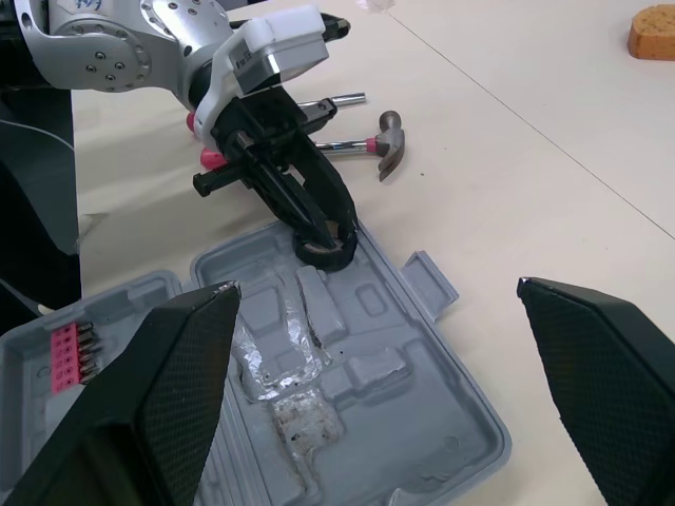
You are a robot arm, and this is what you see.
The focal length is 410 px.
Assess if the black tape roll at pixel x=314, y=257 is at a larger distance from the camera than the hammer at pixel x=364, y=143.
No
